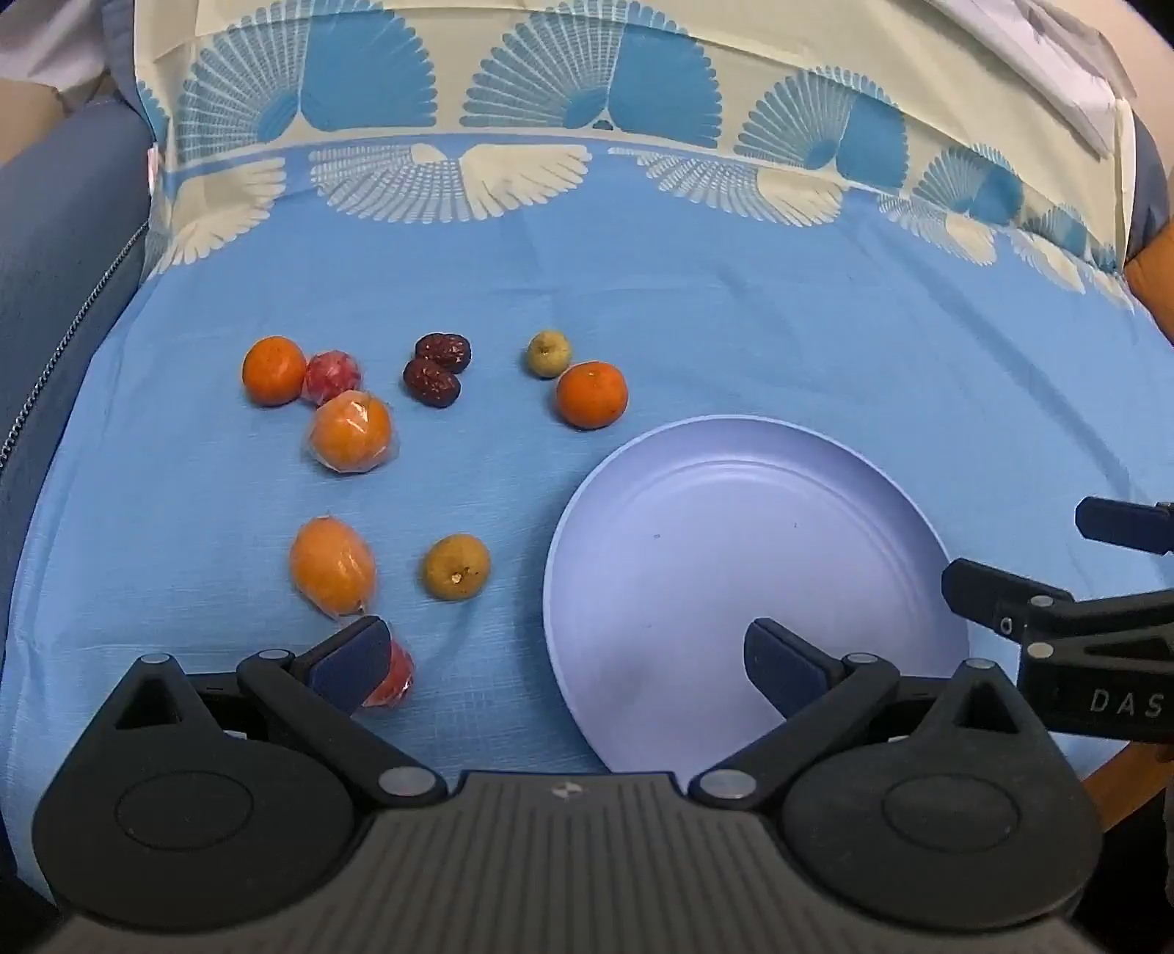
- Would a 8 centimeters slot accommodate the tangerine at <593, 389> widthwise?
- Yes
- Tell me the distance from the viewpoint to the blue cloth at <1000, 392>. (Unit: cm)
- About 34.5 centimeters
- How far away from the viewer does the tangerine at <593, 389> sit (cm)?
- About 27.3 centimeters
